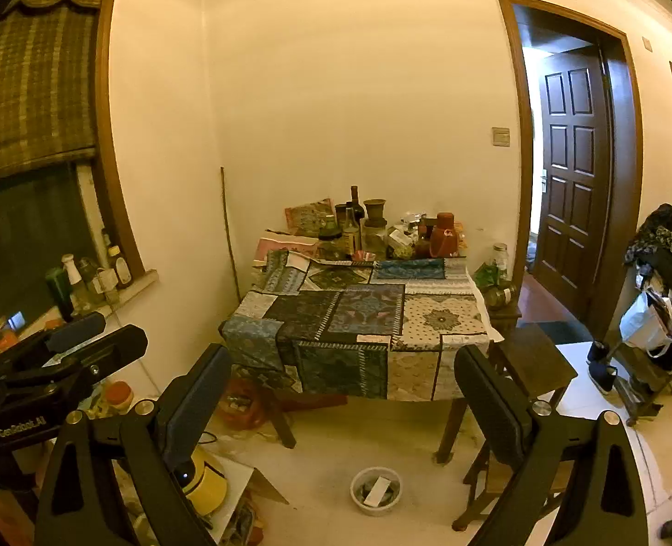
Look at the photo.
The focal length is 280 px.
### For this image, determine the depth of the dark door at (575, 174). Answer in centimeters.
The z-distance from the camera to the dark door at (575, 174) is 141.4 cm.

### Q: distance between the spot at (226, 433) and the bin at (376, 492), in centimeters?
Straight-line distance, the spot at (226, 433) to the bin at (376, 492): 81.8 cm.

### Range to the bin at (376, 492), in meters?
The depth of the bin at (376, 492) is 0.786 m.

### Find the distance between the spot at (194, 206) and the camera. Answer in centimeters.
The distance from the camera to the spot at (194, 206) is 126.1 cm.

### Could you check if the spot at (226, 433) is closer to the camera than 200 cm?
yes

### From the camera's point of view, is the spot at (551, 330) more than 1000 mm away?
yes

